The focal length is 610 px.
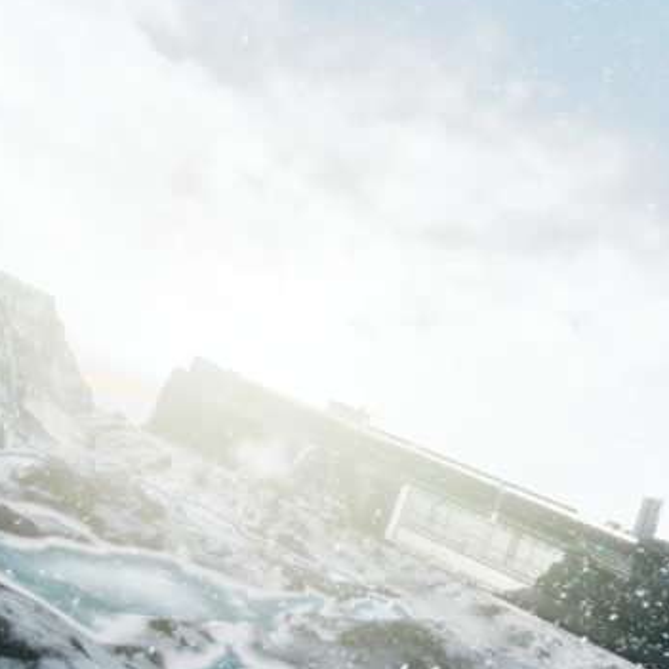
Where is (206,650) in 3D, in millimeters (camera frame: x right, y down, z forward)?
(-2531, 6092, 11724)

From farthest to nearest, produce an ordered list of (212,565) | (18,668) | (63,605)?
(212,565)
(63,605)
(18,668)

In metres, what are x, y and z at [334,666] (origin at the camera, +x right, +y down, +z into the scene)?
(-0.11, 7.04, 13.29)

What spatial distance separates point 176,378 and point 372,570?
15432mm

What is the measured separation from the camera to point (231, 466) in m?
31.5

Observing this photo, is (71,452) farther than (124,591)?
Yes

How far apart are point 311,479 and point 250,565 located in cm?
2113

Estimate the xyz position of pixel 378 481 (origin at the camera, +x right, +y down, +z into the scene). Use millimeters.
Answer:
(1869, 7095, 30106)

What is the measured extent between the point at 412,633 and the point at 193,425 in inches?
800

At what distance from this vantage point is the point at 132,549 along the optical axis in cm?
1556

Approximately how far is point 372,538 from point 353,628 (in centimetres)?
1409

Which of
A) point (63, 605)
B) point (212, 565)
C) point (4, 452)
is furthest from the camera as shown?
point (4, 452)

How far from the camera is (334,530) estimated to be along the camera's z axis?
26558 mm

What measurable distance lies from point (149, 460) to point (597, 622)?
19865 mm

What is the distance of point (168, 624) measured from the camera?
459 inches

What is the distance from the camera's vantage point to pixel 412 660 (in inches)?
545

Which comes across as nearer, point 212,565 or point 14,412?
point 212,565

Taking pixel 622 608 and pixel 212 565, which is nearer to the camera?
pixel 212 565

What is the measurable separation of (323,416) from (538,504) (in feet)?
37.6

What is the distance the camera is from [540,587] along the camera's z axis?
2780 cm

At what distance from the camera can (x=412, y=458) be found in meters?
32.5

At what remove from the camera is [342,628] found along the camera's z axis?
1500 centimetres

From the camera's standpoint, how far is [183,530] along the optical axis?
19.1 metres
